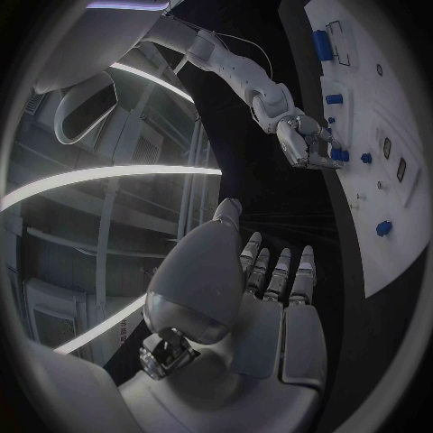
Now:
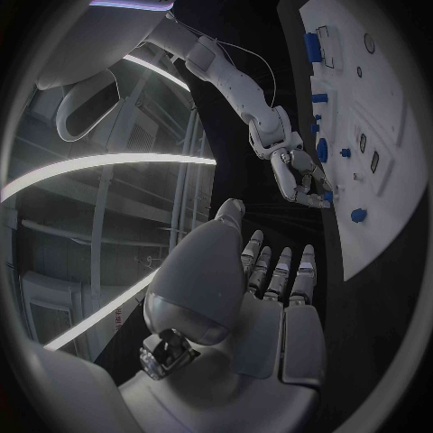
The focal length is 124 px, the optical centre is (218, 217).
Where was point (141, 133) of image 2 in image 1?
[146, 145]
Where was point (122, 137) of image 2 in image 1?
[127, 149]
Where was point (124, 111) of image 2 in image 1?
[129, 123]
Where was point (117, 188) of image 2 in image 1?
[123, 200]
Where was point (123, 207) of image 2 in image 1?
[128, 219]
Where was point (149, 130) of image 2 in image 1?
[154, 142]
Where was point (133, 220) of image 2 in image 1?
[139, 232]
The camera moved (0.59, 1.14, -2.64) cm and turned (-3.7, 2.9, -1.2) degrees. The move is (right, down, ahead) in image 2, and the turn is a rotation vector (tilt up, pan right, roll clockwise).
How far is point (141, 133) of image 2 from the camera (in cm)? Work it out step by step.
In image 1: (146, 145)
Lens distortion: too large to triangulate
Estimated depth ≈ 193.6 cm
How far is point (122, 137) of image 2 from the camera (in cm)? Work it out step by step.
In image 1: (127, 149)
Lens distortion: too large to triangulate
Estimated depth ≈ 164.7 cm
